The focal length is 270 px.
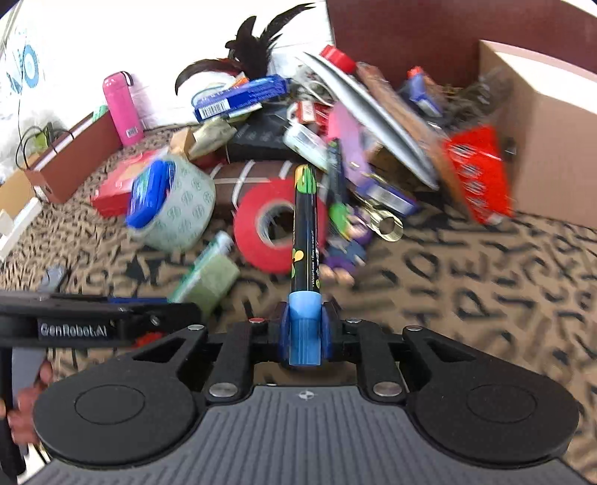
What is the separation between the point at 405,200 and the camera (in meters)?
0.222

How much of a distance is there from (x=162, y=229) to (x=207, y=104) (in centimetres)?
15.6

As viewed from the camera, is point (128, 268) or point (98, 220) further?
point (98, 220)

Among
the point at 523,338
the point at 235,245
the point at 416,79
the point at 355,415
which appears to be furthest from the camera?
the point at 416,79

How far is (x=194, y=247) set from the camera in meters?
0.255

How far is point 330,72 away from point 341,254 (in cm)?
16.6

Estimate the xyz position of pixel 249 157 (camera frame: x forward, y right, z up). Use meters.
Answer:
(0.278, -0.059, 0.087)

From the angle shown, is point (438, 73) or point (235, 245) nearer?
point (235, 245)

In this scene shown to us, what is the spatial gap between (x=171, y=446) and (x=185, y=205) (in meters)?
0.215

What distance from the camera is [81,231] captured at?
33.3 centimetres

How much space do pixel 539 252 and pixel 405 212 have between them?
12.7 centimetres

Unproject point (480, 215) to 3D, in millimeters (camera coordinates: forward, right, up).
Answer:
(186, 135, 20)

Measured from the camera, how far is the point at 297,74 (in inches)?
11.11

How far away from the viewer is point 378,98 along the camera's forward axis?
0.743ft

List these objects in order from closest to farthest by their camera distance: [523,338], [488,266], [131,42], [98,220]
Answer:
1. [523,338]
2. [488,266]
3. [98,220]
4. [131,42]

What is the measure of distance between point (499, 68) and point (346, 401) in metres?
0.304

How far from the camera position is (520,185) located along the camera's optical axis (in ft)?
0.620

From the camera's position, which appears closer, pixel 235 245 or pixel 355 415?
pixel 355 415

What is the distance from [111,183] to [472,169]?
1.404ft

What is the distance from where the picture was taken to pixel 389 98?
21.1 cm

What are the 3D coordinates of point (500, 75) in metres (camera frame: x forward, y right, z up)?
(0.182, 0.185, 0.159)

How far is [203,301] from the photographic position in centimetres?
18.6

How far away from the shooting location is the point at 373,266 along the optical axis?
8.06 inches
